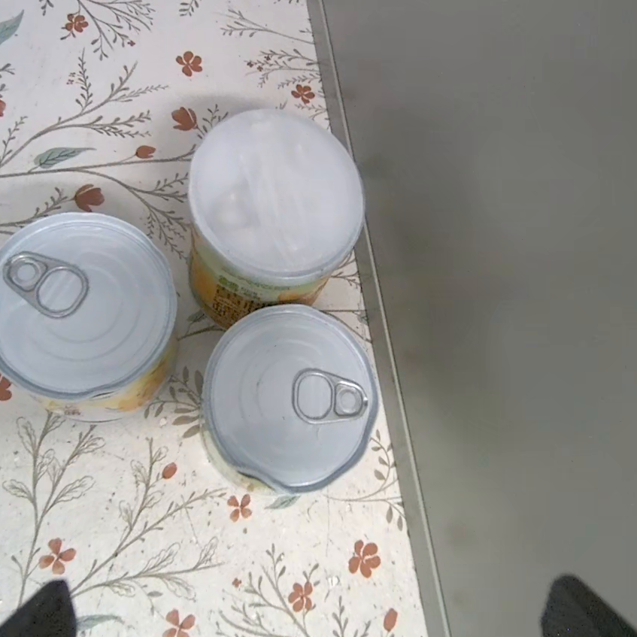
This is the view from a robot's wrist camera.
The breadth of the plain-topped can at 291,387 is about 7.5 cm.
